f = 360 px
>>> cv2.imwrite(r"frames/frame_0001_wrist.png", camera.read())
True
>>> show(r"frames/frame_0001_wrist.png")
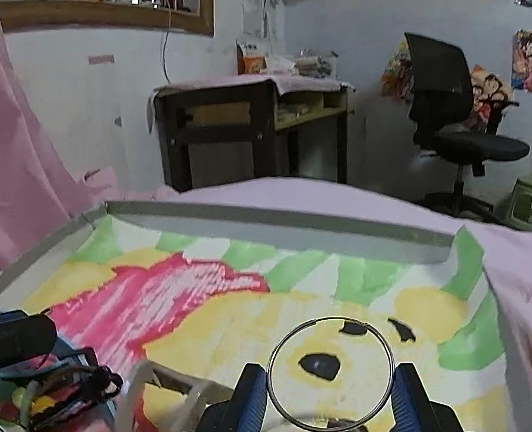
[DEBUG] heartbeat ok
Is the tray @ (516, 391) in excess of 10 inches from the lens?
no
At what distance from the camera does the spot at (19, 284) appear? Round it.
Looks like 10 inches.
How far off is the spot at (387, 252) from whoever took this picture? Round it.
Close to 11 inches.
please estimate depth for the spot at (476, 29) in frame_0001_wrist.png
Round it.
61 inches or so.
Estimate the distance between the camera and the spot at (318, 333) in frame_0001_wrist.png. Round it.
Maybe 8 inches.
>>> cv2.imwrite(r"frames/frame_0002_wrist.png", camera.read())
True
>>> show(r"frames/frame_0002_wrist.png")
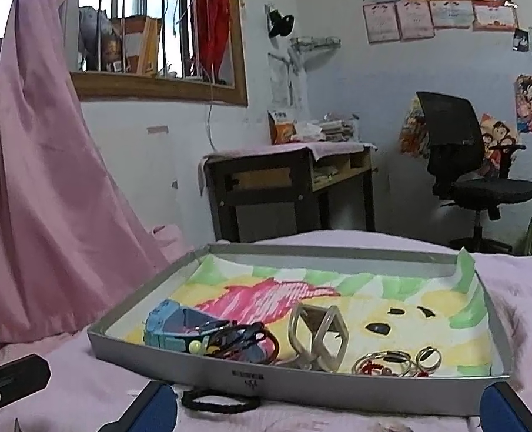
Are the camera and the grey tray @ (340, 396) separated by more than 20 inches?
no
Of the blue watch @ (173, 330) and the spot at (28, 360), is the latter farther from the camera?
no
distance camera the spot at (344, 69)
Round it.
The depth is 84 inches.
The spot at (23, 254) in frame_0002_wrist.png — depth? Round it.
Depth: 22 inches.
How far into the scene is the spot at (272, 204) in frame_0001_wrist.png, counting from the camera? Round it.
Estimated at 18 inches.
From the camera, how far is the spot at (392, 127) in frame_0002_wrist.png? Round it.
Looks like 81 inches.
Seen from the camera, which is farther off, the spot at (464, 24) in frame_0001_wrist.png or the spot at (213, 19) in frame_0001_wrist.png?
I'd go with the spot at (464, 24) in frame_0001_wrist.png.
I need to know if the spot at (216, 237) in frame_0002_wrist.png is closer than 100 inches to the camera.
yes
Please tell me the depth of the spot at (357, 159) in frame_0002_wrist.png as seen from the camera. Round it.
It's 75 inches away.
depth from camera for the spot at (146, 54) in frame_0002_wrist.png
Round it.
Around 40 inches.
